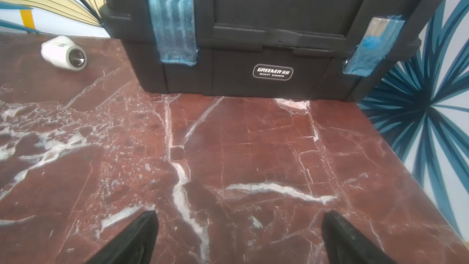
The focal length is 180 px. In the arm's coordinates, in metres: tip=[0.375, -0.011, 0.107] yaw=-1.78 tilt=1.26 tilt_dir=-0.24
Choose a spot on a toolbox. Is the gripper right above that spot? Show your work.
Toolbox: at (263, 33)
Spot straight below the gripper: (228, 256)
Gap right in the image: about 0.025 m
Gap up in the image: about 0.189 m
Image right, in the arm's axes = (cos(yaw), sin(yaw)) = (cos(-1.78), sin(-1.78)) = (-0.208, -0.978)
Image up, in the arm's axes = (-sin(yaw), cos(yaw)) = (0.978, -0.208)
Move = gap right * image right + gap up * image up = 0.025 * (-0.208, -0.978) + 0.189 * (0.978, -0.208) = (0.180, -0.064) m
Target = tip + move = (0.375, -0.011) + (0.180, -0.064) = (0.555, -0.075) m
Distance to move = sqrt(0.180^2 + (-0.064)^2) = 0.191 m
Lined up (within 0.02 m)? 0.191 >= 0.02, so no
